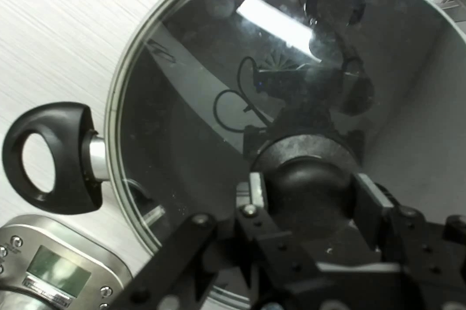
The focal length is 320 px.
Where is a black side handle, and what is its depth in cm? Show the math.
Pixel: (64, 153)
Edges: (47, 103), (61, 214)
Size in pixels = √((61 - 47)² + (214 - 103)²) = 112 px
True size ≈ 7.9 cm
Distance from the camera = focal length × true size / size in pixels = 320 × 7.9 / 112 = 22.6 cm
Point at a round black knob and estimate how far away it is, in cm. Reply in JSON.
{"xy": [310, 174], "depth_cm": 15.5}
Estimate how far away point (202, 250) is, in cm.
10.4
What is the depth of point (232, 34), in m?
0.181
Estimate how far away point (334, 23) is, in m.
0.175
